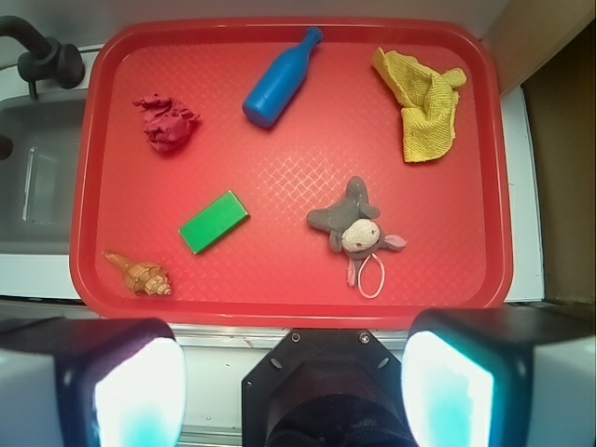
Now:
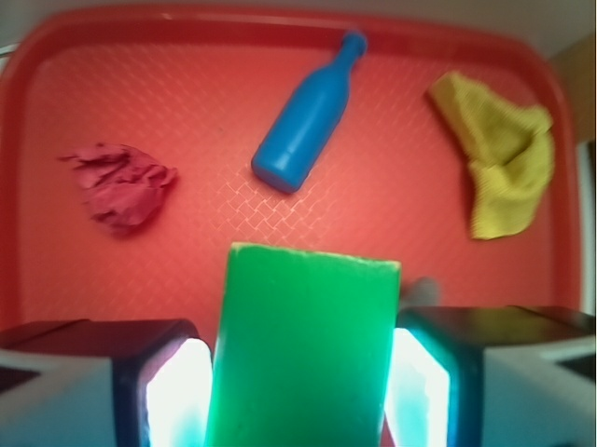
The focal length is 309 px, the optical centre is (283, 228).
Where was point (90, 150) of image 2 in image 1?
[150, 97]
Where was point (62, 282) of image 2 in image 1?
[128, 184]
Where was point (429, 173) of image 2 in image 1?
[372, 119]
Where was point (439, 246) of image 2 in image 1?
[379, 169]
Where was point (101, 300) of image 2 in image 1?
[149, 195]
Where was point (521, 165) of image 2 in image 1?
[428, 102]
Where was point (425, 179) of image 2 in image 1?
[369, 122]
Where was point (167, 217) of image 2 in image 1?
[193, 145]
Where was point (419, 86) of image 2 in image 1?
[367, 61]
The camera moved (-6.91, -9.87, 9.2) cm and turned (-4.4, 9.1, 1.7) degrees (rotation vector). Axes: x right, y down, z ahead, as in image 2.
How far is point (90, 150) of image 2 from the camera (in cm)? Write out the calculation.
In image 1: (150, 97)
Lens distortion: too large to triangulate
Depth ≈ 15.6 cm
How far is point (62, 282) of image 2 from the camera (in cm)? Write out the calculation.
In image 1: (128, 184)
Lens distortion: too large to triangulate
Depth ≈ 19.1 cm
